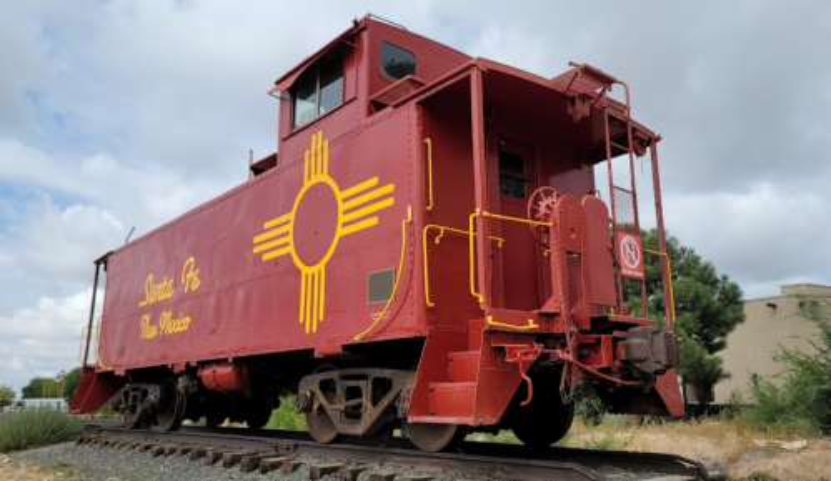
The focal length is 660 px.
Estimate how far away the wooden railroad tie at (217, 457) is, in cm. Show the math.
Edges: (207, 452), (232, 451)
True span ≈ 30.1 cm
Apparent span = √((232 − 207)² + (452 − 451)²) = 25 px
Depth = focal length × true span ÷ apparent span = 660 × 30.1 ÷ 25 = 794.6 cm
